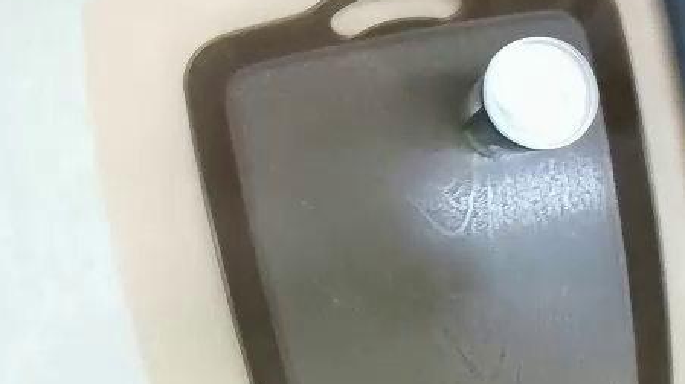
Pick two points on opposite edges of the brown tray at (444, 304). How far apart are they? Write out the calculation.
Actual span ~ 28.7 cm
Opposite edges: (234, 309), (654, 225)
Span in the image = sqrt((654 - 234)**2 + (309 - 225)**2) = 428 px
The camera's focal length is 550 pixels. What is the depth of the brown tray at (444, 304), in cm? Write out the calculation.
Depth = focal length * actual span / span in the image = 550 * 28.7 / 428 = 36.9 cm
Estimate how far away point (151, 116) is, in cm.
34.8
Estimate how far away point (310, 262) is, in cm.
36.4
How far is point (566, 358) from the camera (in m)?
0.379
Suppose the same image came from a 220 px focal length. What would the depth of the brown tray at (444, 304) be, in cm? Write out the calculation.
Depth = focal length * actual span / span in the image = 220 * 28.7 / 428 = 14.8 cm
